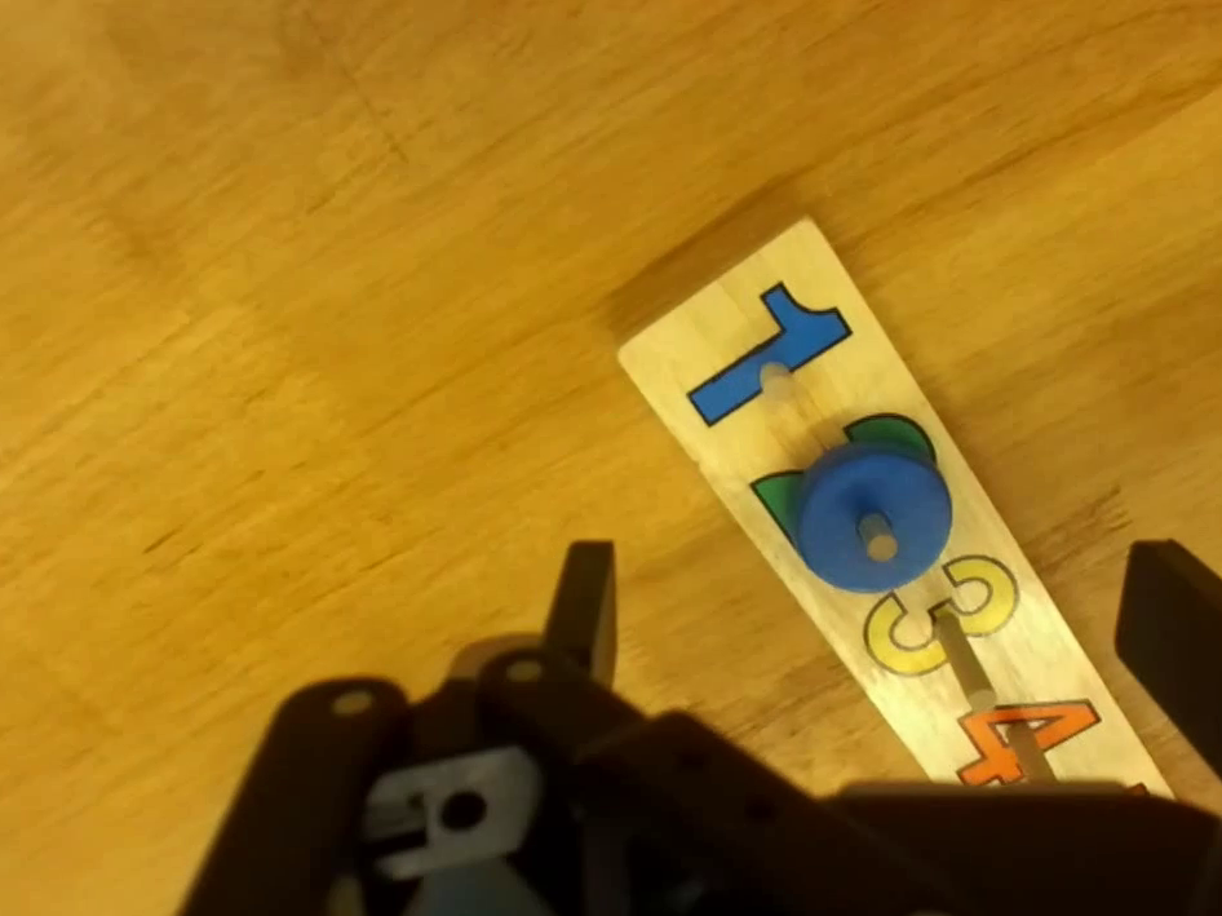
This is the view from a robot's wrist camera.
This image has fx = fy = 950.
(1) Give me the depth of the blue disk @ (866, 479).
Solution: Approximately 8.6 inches.
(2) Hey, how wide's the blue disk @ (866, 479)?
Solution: Approximately 1.4 inches.
